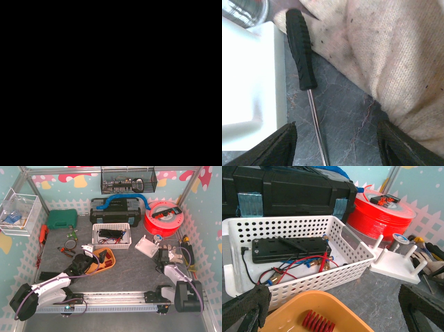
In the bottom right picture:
Q1. How far forward until the jaws are level with the red coil spring at (318,323)?
A1. 7.8 cm

Q2. Need to align with the orange tray at (336,304): what's my horizontal and vertical correction?
A2. 0.1 cm right; 11.4 cm down

Q3. quick check: the red coil spring at (318,323) left or right of the tool tip
A3. left

Q4. How much more must the gripper move forward for its fingers to be level with the orange tray at (336,304)?
A4. 9.8 cm

Q5. please estimate depth for the white peg stand at (395,267)
A5. 43.9 cm

Q6. Is the white peg stand at (395,267) left or right of the robot hand?
A6. right

